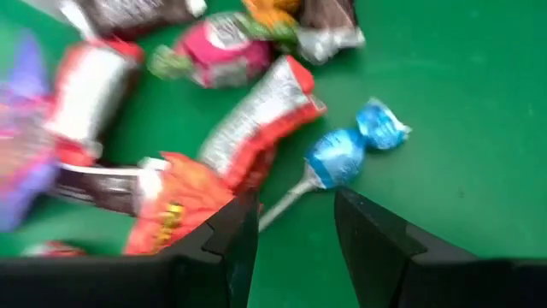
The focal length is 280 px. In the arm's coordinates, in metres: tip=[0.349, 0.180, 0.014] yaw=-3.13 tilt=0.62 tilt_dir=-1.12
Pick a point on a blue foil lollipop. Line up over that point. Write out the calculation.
Blue foil lollipop: at (336, 158)
Where the gripper would land: (304, 203)
Offset right in the image ≈ 0.016 m
Offset up in the image ≈ 0.016 m
Image right, in the arm's axes = (cos(yaw), sin(yaw)) = (cos(-3.13), sin(-3.13)) = (-1.000, -0.012)
Image up, in the arm's axes = (-sin(yaw), cos(yaw)) = (0.012, -1.000)
Move = offset right · image right + offset up · image up = 0.016 · (-1.000, -0.012) + 0.016 · (0.012, -1.000) = (-0.016, -0.016) m
New position = tip + move = (0.349, 0.180) + (-0.016, -0.016) = (0.333, 0.164) m
Length of the move = √((-0.016)² + (-0.016)²) = 0.023 m
Already lined up (within 0.02 m)? 0.023 ≥ 0.02, so no
